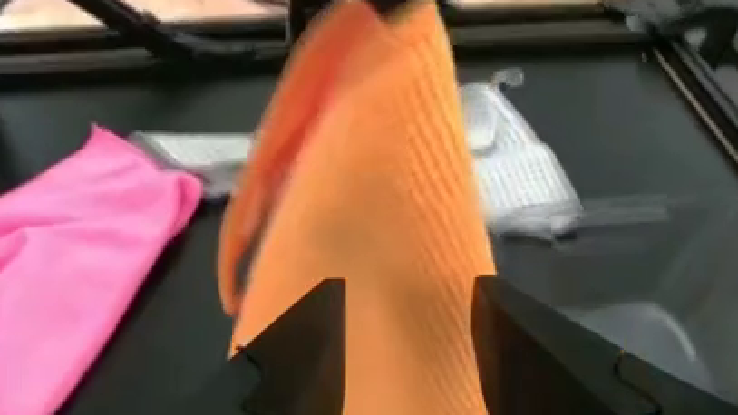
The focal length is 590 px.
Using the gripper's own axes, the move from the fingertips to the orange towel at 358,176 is 0.01 m to the left, 0.02 m up and 0.01 m forward.
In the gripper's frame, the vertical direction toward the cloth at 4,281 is down.
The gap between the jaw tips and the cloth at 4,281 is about 0.38 m.
